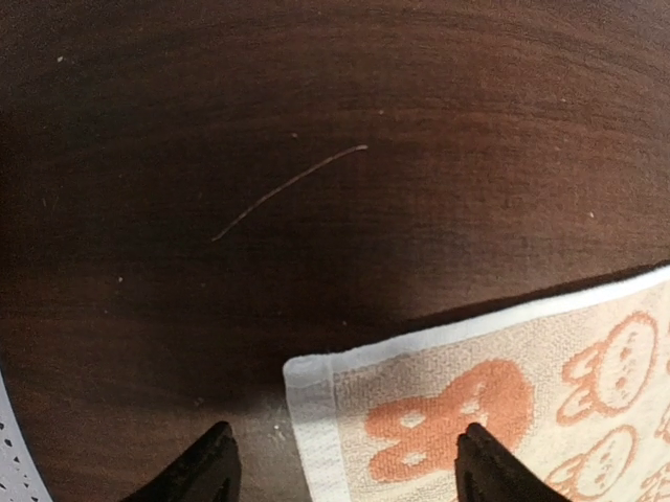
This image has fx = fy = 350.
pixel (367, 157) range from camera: 10.3 cm
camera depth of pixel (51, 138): 9.3 cm
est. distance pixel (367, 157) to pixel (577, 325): 10.1 cm
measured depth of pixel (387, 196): 10.5 cm
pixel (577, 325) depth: 11.5 cm
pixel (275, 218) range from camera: 10.3 cm
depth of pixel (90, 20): 8.8 cm
